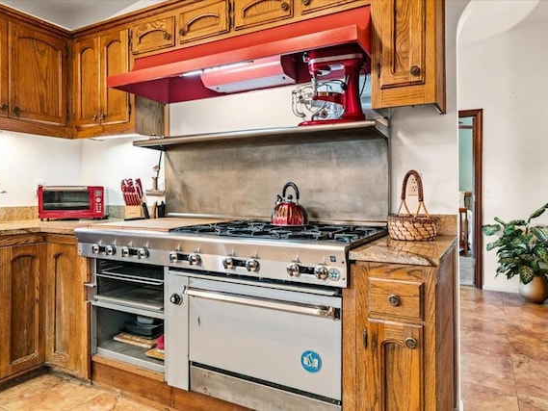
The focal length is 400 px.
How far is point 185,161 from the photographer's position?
8.77 ft

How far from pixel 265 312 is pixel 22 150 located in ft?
7.44

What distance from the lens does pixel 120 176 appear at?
296 cm

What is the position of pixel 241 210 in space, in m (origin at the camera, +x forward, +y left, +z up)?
(2.49, 0.21, -0.03)

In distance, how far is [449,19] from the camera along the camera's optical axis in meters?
1.91

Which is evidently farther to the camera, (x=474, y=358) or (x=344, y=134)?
(x=474, y=358)

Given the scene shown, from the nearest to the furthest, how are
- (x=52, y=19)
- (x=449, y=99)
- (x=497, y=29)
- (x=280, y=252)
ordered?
(x=280, y=252), (x=449, y=99), (x=52, y=19), (x=497, y=29)

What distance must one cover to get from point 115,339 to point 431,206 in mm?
1885

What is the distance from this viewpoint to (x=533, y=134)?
4.37 m

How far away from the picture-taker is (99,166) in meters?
3.08

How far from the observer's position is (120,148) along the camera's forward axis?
2.96 meters

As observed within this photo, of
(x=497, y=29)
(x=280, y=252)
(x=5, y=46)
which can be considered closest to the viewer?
(x=280, y=252)

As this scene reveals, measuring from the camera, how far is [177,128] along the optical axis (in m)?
2.72

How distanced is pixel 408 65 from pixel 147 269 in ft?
5.37

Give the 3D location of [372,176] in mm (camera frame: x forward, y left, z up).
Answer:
(2114, -520, 153)

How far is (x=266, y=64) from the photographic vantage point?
81.1 inches

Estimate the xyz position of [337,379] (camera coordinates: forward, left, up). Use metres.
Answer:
(1.53, -0.24, -0.67)

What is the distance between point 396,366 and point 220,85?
1701mm

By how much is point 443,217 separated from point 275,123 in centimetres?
108

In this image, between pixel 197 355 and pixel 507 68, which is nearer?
pixel 197 355

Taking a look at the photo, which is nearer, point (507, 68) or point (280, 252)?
point (280, 252)

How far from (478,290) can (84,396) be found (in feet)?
13.6

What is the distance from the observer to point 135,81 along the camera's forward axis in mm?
2166
